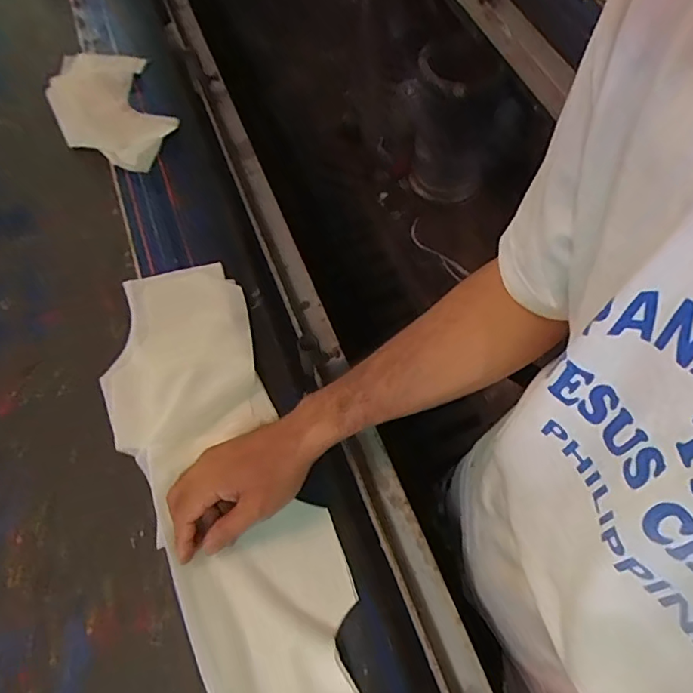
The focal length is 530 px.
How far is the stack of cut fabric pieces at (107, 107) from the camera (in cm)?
74.7
